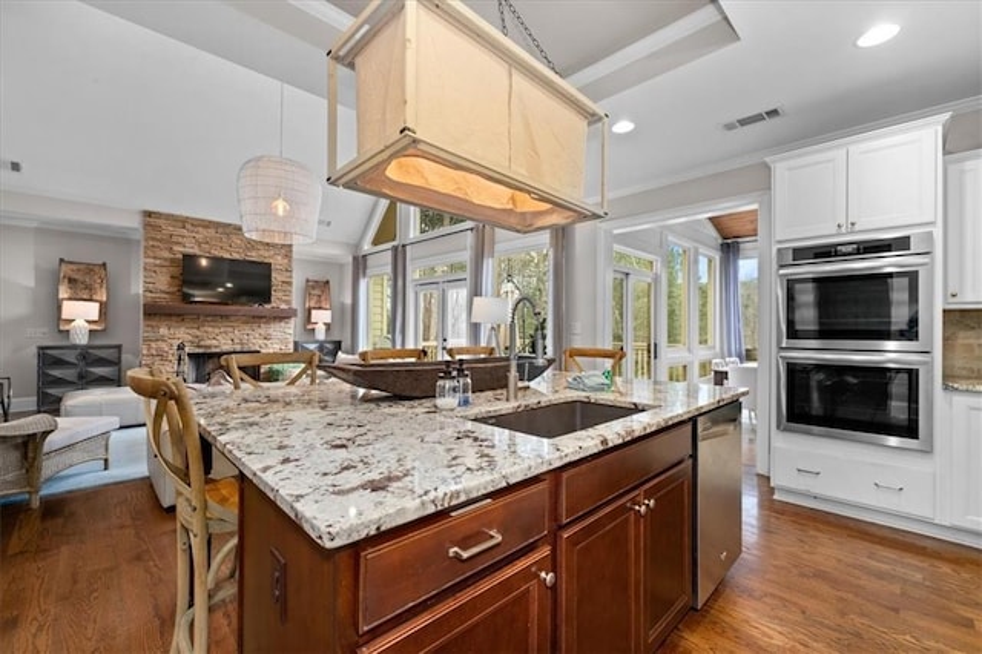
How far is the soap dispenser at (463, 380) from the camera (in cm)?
163.8
